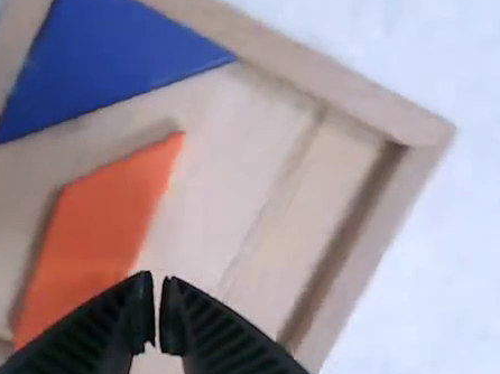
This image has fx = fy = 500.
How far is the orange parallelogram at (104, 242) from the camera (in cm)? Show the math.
Real size ≈ 2.8 cm
Edge pixels: (48, 219), (138, 257)
Size in pixels = sqrt((138 - 48)^2 + (257 - 219)^2) = 98 px
Depth = focal length * real size / size in pixels = 500 * 2.8 / 98 = 14.3 cm
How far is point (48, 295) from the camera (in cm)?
15.1
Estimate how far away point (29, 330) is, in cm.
15.4
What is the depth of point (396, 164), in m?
0.145
